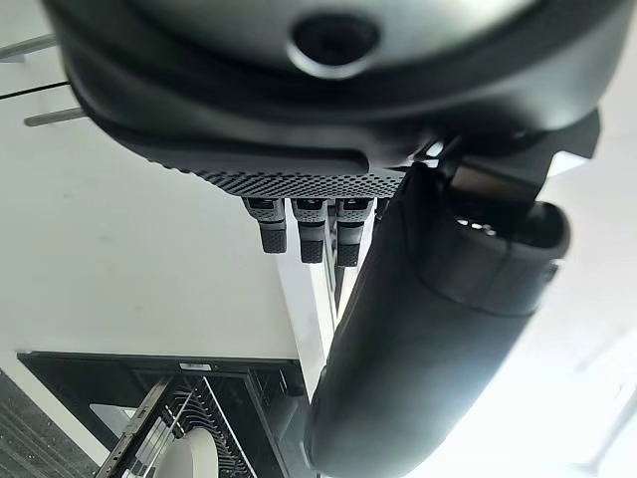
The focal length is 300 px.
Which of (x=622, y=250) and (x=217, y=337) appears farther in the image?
(x=622, y=250)

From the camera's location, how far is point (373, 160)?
61mm

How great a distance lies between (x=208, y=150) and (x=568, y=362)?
4.151ft

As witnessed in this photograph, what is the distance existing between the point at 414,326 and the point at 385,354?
0.010 metres

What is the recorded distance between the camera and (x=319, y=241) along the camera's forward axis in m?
0.190

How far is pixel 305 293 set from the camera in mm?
387

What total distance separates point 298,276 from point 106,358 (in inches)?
18.38

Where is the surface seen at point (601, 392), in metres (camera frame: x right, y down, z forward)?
(0.924, 0.479, 1.006)

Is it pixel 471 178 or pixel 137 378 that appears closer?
pixel 471 178

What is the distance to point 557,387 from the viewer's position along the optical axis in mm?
1033

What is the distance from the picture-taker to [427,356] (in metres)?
0.063

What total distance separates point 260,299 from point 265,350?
0.111 metres

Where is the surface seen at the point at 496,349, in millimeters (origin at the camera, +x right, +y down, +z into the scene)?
(34, 20, 61)

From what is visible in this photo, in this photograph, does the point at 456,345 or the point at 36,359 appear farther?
the point at 36,359

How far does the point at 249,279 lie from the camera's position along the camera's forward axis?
0.422 meters

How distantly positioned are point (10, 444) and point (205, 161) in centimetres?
105.6

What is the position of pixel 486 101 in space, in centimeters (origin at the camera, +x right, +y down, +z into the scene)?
(2.4, -2.3, 4.6)

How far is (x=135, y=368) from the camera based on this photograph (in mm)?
571

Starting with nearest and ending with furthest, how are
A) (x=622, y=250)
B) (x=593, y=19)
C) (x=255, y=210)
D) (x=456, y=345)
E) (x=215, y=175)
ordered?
(x=593, y=19)
(x=456, y=345)
(x=215, y=175)
(x=255, y=210)
(x=622, y=250)

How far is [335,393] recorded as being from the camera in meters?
0.080

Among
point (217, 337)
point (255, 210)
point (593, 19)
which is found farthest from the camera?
point (217, 337)

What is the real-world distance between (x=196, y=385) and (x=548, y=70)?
0.665 meters

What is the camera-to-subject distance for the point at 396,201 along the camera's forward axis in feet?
0.201
